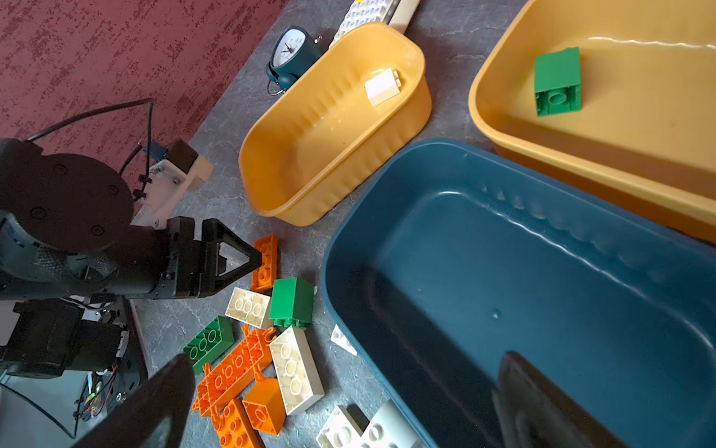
How far is the spot at <158, 251> from me, looking through this camera?
=> 10.4 inches
Which has the larger depth value, the spot at <49, 182> or the spot at <575, 346>?
=> The spot at <575, 346>
Depth estimate for the spot at <404, 144>, please.
=> 13.7 inches
i need the depth for the spot at <415, 28>
=> 16.6 inches
I'm wondering how far the spot at <77, 345> is from the spot at <84, 61>.
=> 18.2 inches
Checking: how far is the spot at <84, 61> from my camera right now?
=> 20.4 inches
